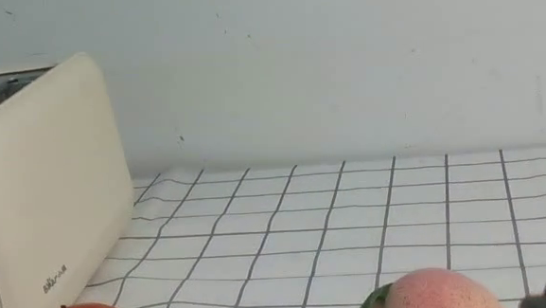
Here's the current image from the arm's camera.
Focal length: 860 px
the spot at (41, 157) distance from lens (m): 0.573
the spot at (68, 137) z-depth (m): 0.621
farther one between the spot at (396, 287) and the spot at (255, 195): spot at (255, 195)
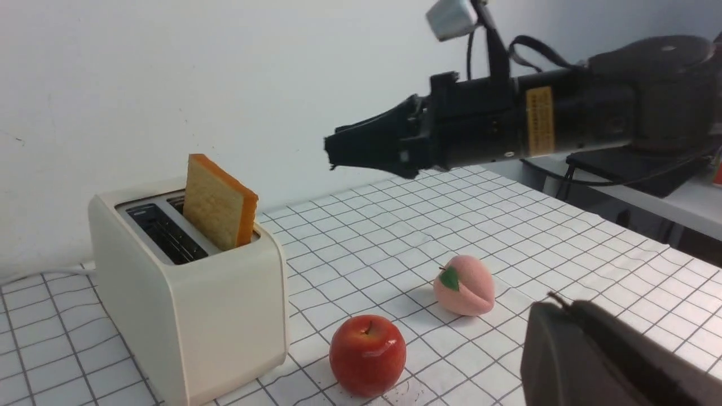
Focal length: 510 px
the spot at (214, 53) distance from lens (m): 0.727
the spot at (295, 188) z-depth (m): 0.910
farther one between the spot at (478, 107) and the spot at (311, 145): spot at (311, 145)
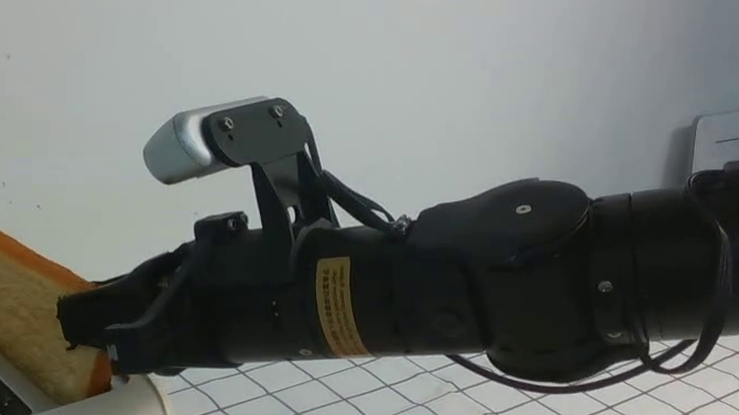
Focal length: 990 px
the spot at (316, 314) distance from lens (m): 0.387
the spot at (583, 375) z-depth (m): 0.356
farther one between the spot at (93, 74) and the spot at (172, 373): spot at (93, 74)
